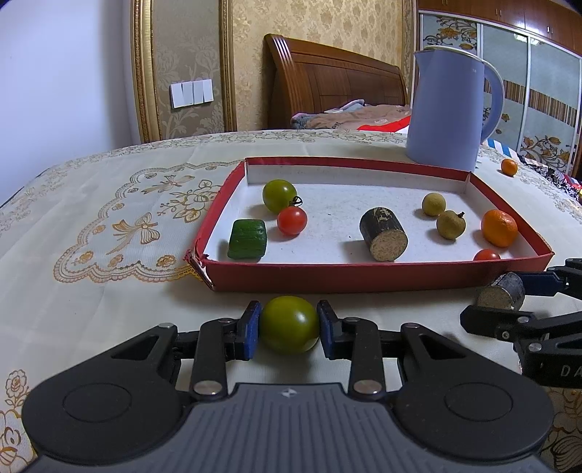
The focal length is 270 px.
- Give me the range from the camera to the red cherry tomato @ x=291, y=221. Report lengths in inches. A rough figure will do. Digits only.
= 9
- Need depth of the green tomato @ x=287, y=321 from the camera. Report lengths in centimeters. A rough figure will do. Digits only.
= 13
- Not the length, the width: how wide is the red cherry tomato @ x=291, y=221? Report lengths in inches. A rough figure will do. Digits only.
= 1
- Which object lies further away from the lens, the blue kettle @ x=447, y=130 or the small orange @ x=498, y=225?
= blue kettle
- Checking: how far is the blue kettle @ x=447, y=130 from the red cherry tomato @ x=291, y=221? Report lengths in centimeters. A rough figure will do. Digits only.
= 36
